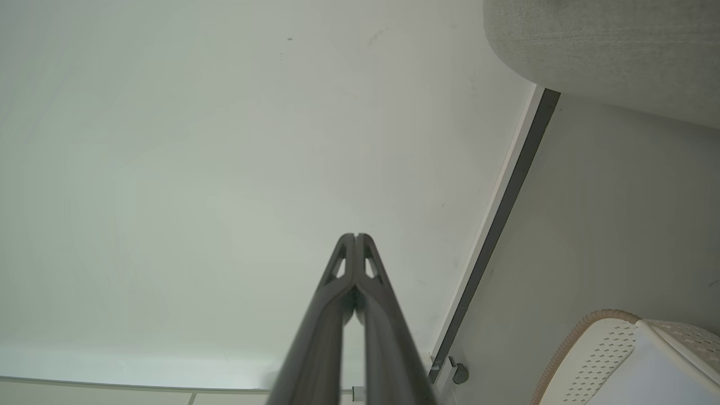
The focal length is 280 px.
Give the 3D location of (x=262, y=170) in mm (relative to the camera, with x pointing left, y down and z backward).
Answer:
(227, -129, -651)

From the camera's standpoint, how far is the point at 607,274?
1.579ft

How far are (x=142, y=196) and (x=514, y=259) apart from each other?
3.171 feet

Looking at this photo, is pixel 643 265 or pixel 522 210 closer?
pixel 643 265

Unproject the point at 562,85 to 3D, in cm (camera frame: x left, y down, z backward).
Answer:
(-21.7, -14.8, -28.4)

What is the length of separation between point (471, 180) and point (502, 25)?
0.43 metres

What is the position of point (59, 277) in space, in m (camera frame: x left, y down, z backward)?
(0.878, 0.156, -0.767)

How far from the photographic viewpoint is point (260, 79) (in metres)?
0.55

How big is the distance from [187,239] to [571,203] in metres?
0.93

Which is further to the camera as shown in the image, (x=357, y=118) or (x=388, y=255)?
(x=388, y=255)

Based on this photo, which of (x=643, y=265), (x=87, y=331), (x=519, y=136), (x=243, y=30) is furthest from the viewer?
(x=87, y=331)

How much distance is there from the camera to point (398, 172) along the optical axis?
26.36 inches

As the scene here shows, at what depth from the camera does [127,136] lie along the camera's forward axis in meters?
0.59

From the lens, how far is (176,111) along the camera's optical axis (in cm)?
57.0

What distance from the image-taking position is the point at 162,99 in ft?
1.82

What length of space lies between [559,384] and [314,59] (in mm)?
717

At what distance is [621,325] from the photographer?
0.36m

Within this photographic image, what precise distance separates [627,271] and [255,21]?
0.79 m

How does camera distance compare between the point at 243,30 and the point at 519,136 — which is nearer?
the point at 243,30

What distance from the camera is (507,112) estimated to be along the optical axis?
23.95 inches

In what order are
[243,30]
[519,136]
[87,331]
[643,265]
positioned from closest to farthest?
1. [643,265]
2. [243,30]
3. [519,136]
4. [87,331]

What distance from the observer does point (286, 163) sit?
0.65 meters

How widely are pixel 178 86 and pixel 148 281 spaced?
57.7cm
